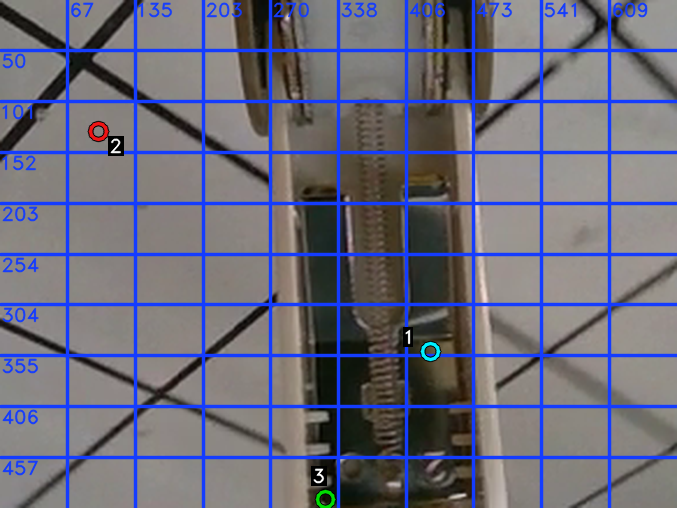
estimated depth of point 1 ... 3.7 in
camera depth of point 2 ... 10.0 in
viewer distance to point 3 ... 3.7 in
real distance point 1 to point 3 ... 0.7 in
